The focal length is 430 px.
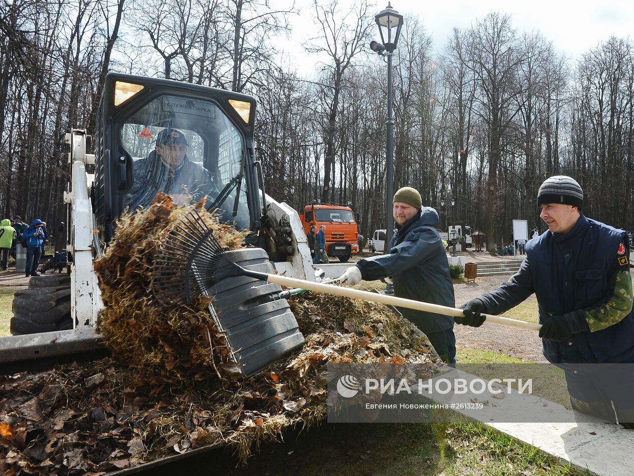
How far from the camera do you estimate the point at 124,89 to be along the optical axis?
174 inches

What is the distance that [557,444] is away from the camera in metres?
2.60

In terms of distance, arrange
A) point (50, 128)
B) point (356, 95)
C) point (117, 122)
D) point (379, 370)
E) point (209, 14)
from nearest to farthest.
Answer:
point (379, 370)
point (117, 122)
point (209, 14)
point (50, 128)
point (356, 95)

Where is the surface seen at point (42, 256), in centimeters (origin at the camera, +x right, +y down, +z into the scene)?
(-964, 65, 1547)

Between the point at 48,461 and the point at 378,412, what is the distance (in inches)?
71.6

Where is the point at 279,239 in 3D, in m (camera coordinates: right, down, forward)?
(-0.42, 0.01, 4.90)

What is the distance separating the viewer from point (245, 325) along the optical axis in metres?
2.75

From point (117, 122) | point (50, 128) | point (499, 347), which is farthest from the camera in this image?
point (50, 128)

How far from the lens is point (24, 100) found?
10.7 m

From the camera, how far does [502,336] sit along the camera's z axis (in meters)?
7.12

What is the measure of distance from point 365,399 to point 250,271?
1.12 metres

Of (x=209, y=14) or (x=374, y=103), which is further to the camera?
(x=374, y=103)

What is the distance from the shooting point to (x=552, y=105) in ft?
126

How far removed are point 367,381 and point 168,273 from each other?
55.8 inches

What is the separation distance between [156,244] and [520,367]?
14.4ft

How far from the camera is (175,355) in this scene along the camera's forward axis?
2589mm

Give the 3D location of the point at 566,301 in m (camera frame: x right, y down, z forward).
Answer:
(1.58, 0.40, 2.71)

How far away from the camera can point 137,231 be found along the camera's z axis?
2978 millimetres

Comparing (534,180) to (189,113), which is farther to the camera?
(534,180)

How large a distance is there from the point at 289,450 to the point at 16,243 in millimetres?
17828

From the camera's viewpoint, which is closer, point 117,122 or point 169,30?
point 117,122

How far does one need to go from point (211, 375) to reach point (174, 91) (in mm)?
3275

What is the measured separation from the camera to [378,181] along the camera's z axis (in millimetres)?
38409
